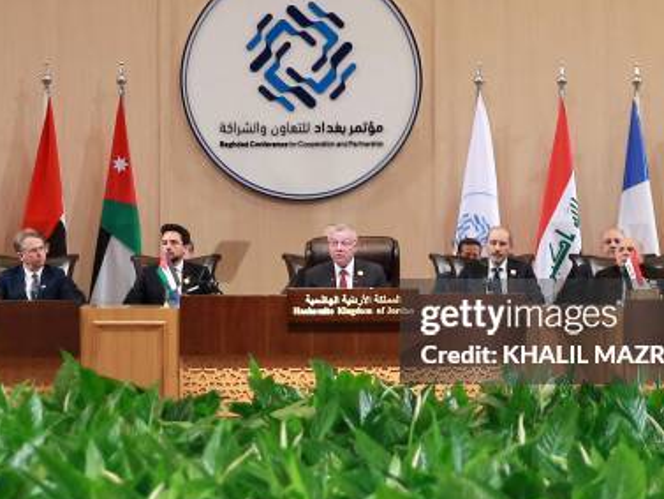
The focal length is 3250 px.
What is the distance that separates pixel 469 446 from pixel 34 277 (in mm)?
12882

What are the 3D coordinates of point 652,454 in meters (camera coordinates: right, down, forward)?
(0.39, 0.25, 3.96)

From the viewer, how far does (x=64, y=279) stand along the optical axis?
16615 mm

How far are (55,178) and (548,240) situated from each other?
3.15m

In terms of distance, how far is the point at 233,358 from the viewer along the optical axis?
13093 millimetres

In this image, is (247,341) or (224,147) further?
(224,147)

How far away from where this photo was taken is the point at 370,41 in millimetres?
21464

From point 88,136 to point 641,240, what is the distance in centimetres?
377

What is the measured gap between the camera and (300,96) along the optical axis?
21431 mm

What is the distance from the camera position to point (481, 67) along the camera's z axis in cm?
2160

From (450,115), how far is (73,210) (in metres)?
2.57

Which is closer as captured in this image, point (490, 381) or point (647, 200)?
point (490, 381)

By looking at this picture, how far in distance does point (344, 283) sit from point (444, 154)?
17.8 ft

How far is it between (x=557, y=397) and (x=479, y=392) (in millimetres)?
262

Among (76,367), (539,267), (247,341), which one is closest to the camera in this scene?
(76,367)

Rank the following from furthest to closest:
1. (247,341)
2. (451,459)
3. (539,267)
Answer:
(539,267)
(247,341)
(451,459)

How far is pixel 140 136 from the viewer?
2153 centimetres

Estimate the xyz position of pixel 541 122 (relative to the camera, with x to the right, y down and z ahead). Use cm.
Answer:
(139, -84, 2163)

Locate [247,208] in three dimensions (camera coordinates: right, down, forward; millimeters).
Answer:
(-559, -268, 21495)

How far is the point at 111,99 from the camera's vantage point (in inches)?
851

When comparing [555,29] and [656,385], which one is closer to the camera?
[656,385]

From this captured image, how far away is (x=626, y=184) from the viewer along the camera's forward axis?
68.4 ft

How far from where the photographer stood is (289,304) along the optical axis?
1308cm
